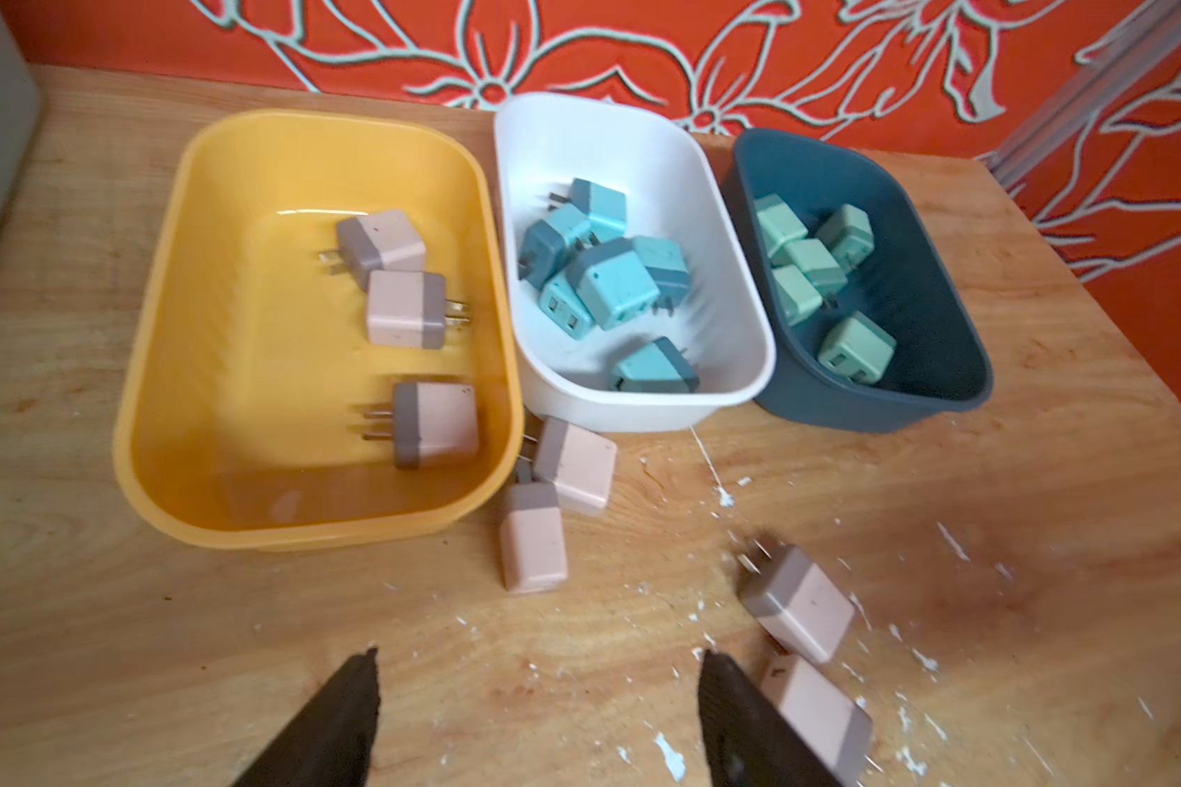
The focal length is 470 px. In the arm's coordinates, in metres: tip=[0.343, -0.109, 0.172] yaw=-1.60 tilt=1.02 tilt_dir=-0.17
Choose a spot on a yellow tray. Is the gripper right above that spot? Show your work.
Yellow tray: at (131, 409)
Going straight down, the gripper lands at: (464, 694)
Offset right in the image ≈ -0.144 m
Offset up in the image ≈ 0.092 m
Image right, in the arm's axes = (cos(yaw), sin(yaw)) = (cos(-1.60), sin(-1.60)) = (-0.029, -1.000)
Image up, in the arm's axes = (-sin(yaw), cos(yaw)) = (1.000, -0.029)
Move = offset right × image right + offset up × image up = -0.144 × (-0.029, -1.000) + 0.092 × (1.000, -0.029) = (0.096, 0.141) m
Goal = tip + move = (0.343, -0.109) + (0.096, 0.141) = (0.439, 0.032) m
Distance to move = √(0.096² + 0.141²) = 0.171 m
Lined up (within 0.02 m)? 0.171 ≥ 0.02, so no
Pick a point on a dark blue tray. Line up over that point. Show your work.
Dark blue tray: at (873, 416)
Going straight down, the gripper lands at: (464, 694)
Offset right in the image ≈ 0.257 m
Offset up in the image ≈ 0.150 m
Image right, in the arm's axes = (cos(yaw), sin(yaw)) = (cos(-1.60), sin(-1.60)) = (-0.029, -1.000)
Image up, in the arm's axes = (-sin(yaw), cos(yaw)) = (1.000, -0.029)
Move = offset right × image right + offset up × image up = 0.257 × (-0.029, -1.000) + 0.150 × (1.000, -0.029) = (0.143, -0.261) m
Goal = tip + move = (0.343, -0.109) + (0.143, -0.261) = (0.486, -0.370) m
Distance to move = √(0.143² + (-0.261)²) = 0.298 m
Lined up to begin with (within 0.02 m)? 0.298 ≥ 0.02, so no
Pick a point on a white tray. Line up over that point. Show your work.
White tray: at (647, 419)
Going straight down, the gripper lands at: (464, 694)
Offset right in the image ≈ 0.094 m
Offset up in the image ≈ 0.130 m
Image right, in the arm's axes = (cos(yaw), sin(yaw)) = (cos(-1.60), sin(-1.60)) = (-0.029, -1.000)
Image up, in the arm's axes = (-sin(yaw), cos(yaw)) = (1.000, -0.029)
Move = offset right × image right + offset up × image up = 0.094 × (-0.029, -1.000) + 0.130 × (1.000, -0.029) = (0.127, -0.098) m
Goal = tip + move = (0.343, -0.109) + (0.127, -0.098) = (0.470, -0.207) m
Distance to move = √(0.127² + (-0.098)²) = 0.160 m
Lined up to begin with (within 0.02 m)? 0.160 ≥ 0.02, so no
